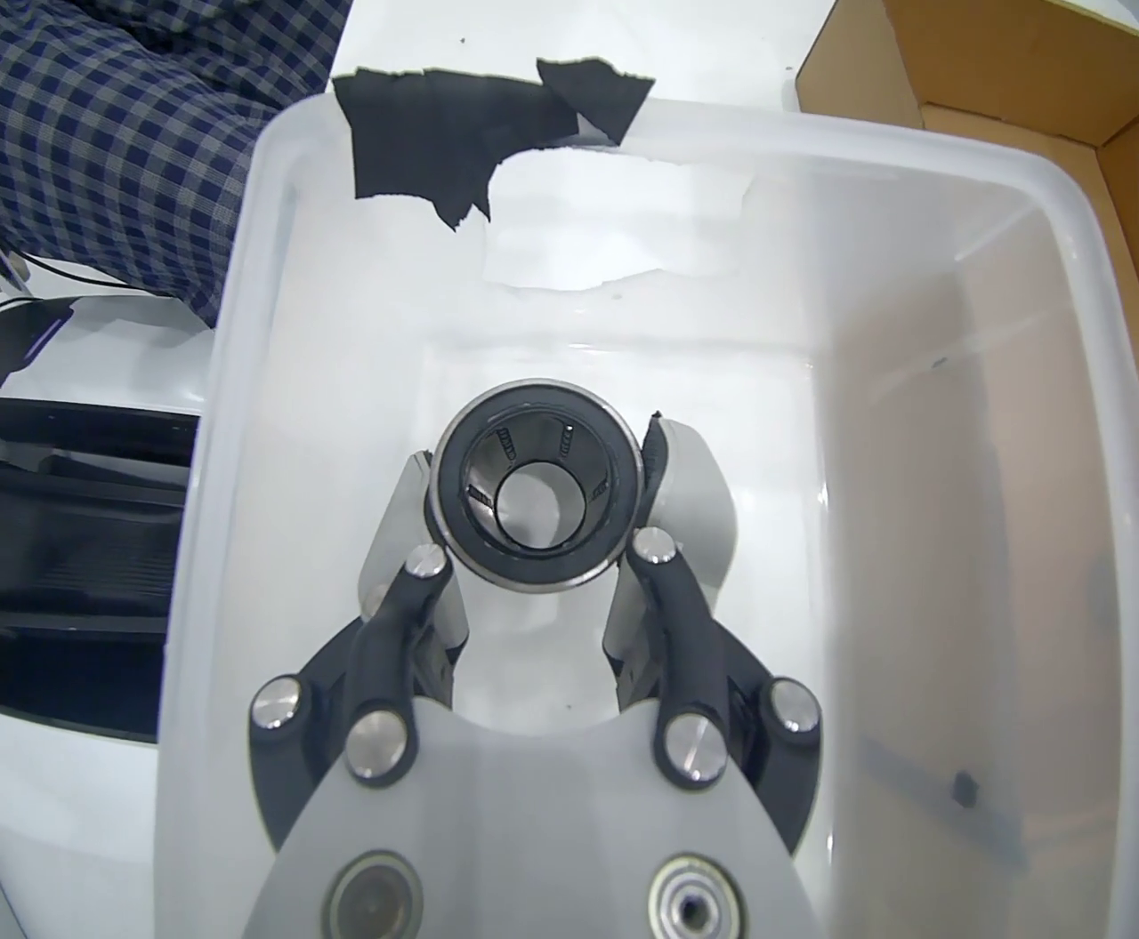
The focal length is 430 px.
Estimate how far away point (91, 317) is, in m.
0.428
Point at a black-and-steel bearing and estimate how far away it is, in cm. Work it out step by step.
Position in the image: (454, 485)
Edge pixels: (524, 592), (547, 379)
Size in pixels = sqrt((547 - 524)^2 + (592 - 379)^2) = 214 px
Real size: about 5.5 cm
Distance = focal length * real size / size in pixels = 430 * 5.5 / 214 = 11.1 cm
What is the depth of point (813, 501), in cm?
17.0
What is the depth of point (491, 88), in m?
0.086
